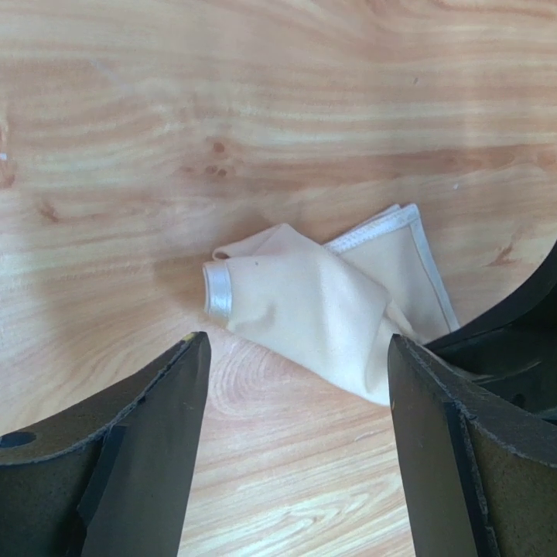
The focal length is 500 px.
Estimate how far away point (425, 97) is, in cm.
28.3
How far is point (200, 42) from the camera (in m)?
0.224
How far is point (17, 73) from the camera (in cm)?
19.3
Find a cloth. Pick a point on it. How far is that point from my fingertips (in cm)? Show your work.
Where the fingertips would meet: pixel (298, 347), depth ≈ 14.9 cm
Cloth: pixel (319, 300), depth ≈ 22.5 cm
Forward = object depth - fingertip depth = 22.5 - 14.9 = 7.6 cm
Right of the fingertips ≈ 0.9 cm
Down from the fingertips ≈ -1.1 cm
Distance = √(forward² + right² + down²) = √(7.6² + 0.9² + (-1.1)²) = 7.7 cm
